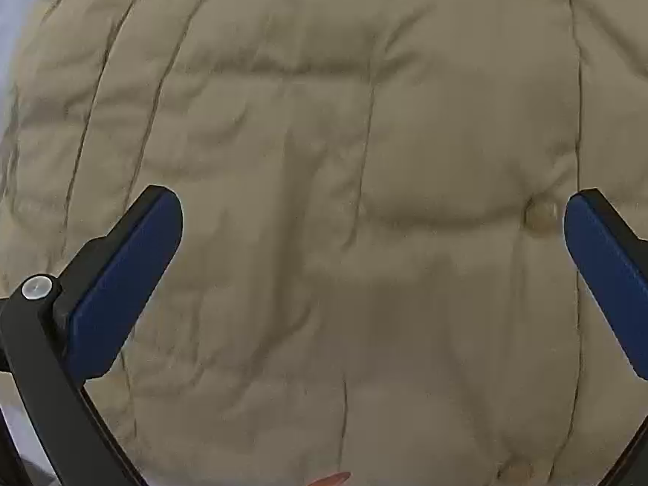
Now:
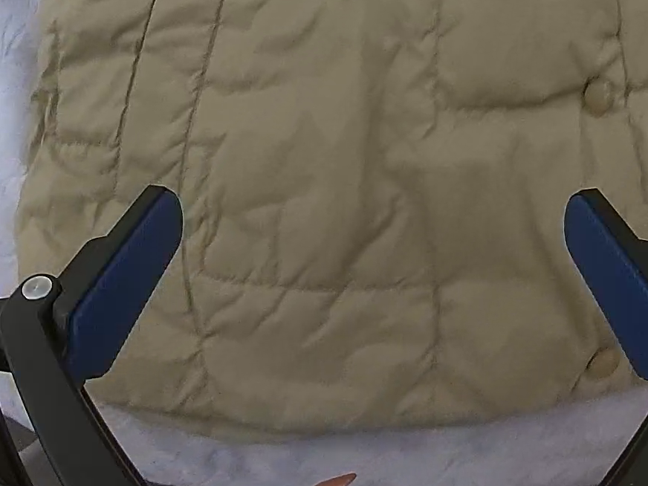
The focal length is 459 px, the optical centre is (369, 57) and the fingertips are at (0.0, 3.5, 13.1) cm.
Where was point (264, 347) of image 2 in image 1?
[185, 412]
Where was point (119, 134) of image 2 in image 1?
[67, 201]
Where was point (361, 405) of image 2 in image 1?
[271, 475]
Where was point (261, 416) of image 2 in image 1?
[182, 469]
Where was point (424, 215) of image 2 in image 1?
[338, 321]
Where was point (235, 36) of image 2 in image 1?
[171, 123]
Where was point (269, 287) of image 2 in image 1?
[190, 364]
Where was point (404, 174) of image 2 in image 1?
[320, 281]
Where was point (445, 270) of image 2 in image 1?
[355, 374]
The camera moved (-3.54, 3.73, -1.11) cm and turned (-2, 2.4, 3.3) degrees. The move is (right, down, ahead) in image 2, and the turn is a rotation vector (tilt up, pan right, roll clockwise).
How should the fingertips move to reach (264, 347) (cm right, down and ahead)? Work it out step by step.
Same point in image 1: (185, 412)
Lens distortion: too large to triangulate
Depth by eye ≈ 15.9 cm
Right of the camera ≈ -4.4 cm
Down from the camera ≈ 12.0 cm
Offset = (right, down, depth) − fingertips = (-4.4, 12.0, 15.9) − (0.0, 3.5, 13.1) = (-4.4, 8.5, 2.8) cm
Would closing now pinch that exact spot? no
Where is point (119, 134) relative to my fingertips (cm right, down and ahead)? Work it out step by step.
Same point in image 1: (67, 201)
Lens distortion: too large to triangulate
Depth by eye ≈ 18.5 cm
Right of the camera ≈ -11.4 cm
Down from the camera ≈ 3.5 cm
Offset = (right, down, depth) − fingertips = (-11.4, 3.5, 18.5) − (0.0, 3.5, 13.1) = (-11.4, 0.0, 5.4) cm
Would closing now pinch that exact spot? no
